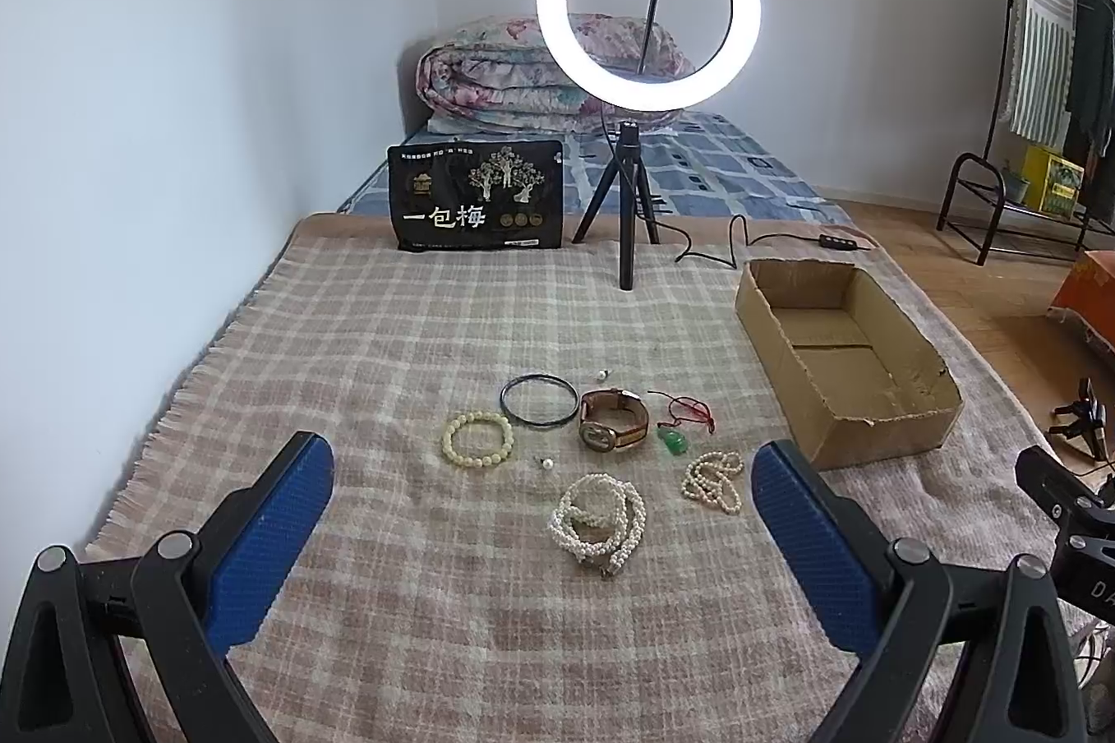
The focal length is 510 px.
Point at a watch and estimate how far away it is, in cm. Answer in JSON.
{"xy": [596, 436], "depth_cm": 39.4}
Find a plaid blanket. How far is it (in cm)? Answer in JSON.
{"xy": [431, 639], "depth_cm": 25.6}
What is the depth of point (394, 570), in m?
0.297
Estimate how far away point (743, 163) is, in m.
1.158
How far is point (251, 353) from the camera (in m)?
0.475
